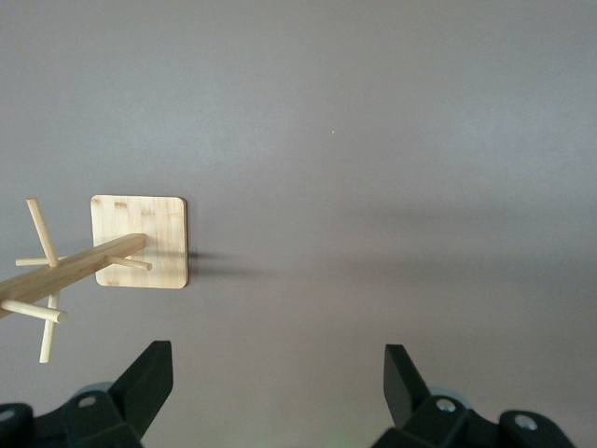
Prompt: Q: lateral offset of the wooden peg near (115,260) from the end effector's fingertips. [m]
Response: left: 0.241

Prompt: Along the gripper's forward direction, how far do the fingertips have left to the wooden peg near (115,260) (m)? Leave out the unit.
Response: 0.319

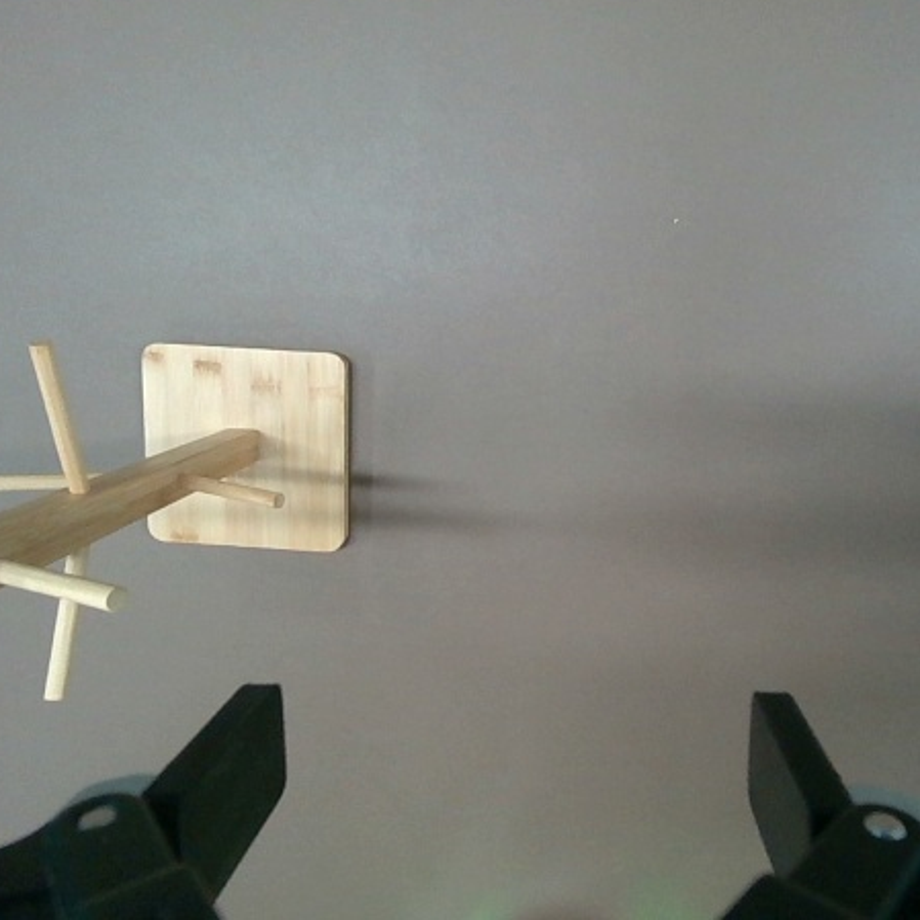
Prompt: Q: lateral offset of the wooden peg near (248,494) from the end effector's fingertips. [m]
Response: left: 0.182

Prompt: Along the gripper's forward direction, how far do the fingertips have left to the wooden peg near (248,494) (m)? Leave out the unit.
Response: 0.312

